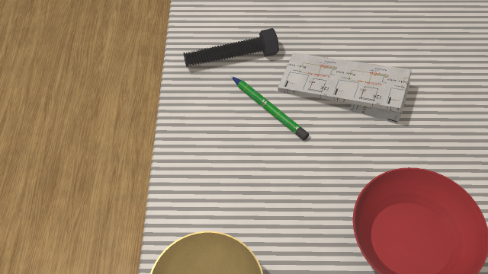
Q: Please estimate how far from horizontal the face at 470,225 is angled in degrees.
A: ~56 degrees.
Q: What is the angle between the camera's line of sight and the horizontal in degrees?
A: ~58 degrees.
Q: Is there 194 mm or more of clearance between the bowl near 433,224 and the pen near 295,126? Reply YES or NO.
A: NO.
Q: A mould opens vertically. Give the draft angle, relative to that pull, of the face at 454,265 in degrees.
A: ~40 degrees.
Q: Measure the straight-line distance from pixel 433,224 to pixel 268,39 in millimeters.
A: ~294 mm.
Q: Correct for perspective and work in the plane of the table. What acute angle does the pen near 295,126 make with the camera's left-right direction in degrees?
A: ~46 degrees.
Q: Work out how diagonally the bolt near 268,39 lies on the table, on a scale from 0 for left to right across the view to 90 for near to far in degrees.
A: ~15 degrees.
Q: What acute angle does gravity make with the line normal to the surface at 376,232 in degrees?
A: ~0 degrees.
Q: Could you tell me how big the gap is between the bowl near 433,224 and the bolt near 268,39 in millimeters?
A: ~215 mm.
